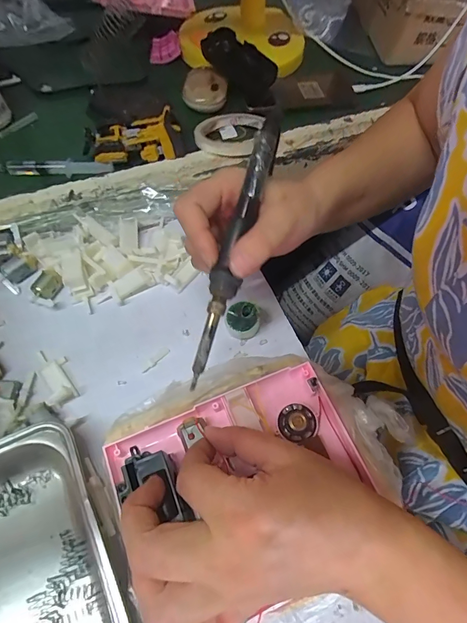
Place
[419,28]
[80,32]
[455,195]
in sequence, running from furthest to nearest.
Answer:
[80,32], [419,28], [455,195]

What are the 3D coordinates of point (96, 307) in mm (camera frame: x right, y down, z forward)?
(-132, -2, 351)

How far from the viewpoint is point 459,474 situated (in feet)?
0.959

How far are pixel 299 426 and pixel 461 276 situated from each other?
0.143 meters

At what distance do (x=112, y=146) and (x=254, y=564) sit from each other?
0.433 metres

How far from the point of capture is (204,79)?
51.3 cm

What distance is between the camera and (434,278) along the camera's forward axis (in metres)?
0.219

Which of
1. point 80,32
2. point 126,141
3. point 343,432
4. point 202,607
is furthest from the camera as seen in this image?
point 80,32

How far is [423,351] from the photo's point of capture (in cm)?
29.9

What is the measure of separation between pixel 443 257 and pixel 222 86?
1.427 feet

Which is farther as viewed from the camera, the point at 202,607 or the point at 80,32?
the point at 80,32

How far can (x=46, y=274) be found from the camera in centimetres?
34.7

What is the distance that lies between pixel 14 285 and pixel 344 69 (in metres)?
0.550

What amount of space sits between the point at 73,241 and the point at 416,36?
578mm

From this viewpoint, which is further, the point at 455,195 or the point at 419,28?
the point at 419,28

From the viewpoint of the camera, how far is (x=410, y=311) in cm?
33.0

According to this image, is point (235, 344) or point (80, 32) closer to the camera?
point (235, 344)

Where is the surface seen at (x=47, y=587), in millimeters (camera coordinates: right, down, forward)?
(-124, 185, 230)

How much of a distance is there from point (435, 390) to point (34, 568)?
0.325 m

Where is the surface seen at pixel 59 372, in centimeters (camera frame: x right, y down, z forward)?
(-15.0, 5.4, 31.1)

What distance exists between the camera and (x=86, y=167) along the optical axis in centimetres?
43.5

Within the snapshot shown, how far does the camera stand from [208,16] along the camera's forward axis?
23.98 inches

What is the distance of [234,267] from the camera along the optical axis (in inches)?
9.12
